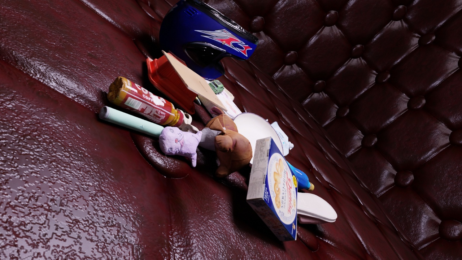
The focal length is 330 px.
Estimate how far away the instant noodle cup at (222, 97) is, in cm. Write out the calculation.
Edge pixels: (223, 87), (237, 115)
Actual span ≈ 10.4 cm
Span in the image = sqrt((237 - 223)^2 + (115 - 87)^2) = 31 px
Distance from the camera = focal length * actual span / span in the image = 330 * 10.4 / 31 = 110.7 cm
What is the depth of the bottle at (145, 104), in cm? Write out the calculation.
Edge pixels: (109, 85), (183, 122)
Actual span ≈ 17.8 cm
Span in the image = sqrt((183 - 109)^2 + (122 - 85)^2) = 83 px
Distance from the camera = focal length * actual span / span in the image = 330 * 17.8 / 83 = 70.8 cm
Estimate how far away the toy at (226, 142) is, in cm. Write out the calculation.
Edge pixels: (213, 106), (228, 175)
Actual span ≈ 17.6 cm
Span in the image = sqrt((228 - 213)^2 + (175 - 106)^2) = 71 px
Distance from the camera = focal length * actual span / span in the image = 330 * 17.6 / 71 = 81.8 cm
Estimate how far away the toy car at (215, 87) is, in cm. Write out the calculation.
Edge pixels: (212, 80), (221, 93)
Actual span ≈ 4.9 cm
Span in the image = sqrt((221 - 212)^2 + (93 - 80)^2) = 16 px
Distance from the camera = focal length * actual span / span in the image = 330 * 4.9 / 16 = 101.1 cm
